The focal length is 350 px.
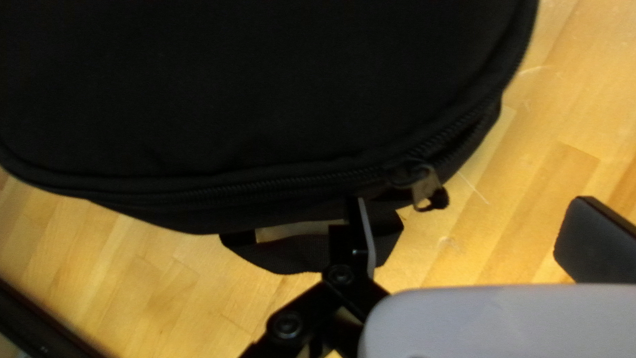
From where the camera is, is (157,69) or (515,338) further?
(157,69)

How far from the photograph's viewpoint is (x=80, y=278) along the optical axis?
0.29 m

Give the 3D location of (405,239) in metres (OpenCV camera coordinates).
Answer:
(0.060, 0.041, 0.241)

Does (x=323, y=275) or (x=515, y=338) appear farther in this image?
(x=323, y=275)

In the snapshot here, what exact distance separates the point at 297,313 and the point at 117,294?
9.58 inches

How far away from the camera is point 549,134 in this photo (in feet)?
0.75

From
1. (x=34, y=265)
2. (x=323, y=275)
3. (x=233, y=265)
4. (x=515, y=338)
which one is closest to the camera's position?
(x=515, y=338)

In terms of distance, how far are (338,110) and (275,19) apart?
0.04 metres

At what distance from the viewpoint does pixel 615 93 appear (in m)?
0.22

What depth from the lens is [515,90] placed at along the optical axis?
23.5cm

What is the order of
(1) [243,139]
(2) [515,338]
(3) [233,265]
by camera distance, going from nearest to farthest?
1. (2) [515,338]
2. (1) [243,139]
3. (3) [233,265]

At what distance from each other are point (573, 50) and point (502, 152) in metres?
0.08

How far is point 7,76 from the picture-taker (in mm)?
158

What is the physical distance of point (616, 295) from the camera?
0.08 metres

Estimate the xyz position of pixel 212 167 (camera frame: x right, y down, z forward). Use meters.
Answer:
(-0.040, -0.004, 0.133)

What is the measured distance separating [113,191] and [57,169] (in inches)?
1.26

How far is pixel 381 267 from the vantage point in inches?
9.55

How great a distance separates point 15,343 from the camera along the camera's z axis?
0.27m

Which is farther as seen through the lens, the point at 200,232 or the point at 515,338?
the point at 200,232

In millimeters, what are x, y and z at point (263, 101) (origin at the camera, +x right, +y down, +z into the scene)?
(-20, -28, 130)

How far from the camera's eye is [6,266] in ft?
0.98

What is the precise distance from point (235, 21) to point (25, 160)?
0.366 feet

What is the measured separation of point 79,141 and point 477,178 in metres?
0.22
